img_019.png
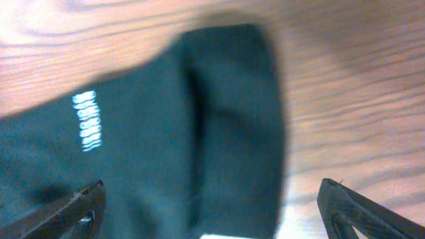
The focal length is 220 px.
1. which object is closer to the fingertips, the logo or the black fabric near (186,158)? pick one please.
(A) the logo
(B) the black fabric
(B)
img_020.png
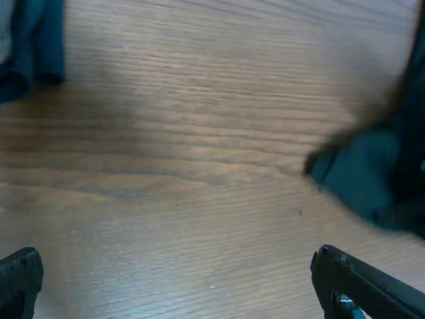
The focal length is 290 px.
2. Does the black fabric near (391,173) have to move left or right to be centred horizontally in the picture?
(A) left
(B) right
(A)
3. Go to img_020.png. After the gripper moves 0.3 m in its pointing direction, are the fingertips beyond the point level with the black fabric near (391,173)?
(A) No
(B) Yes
(B)
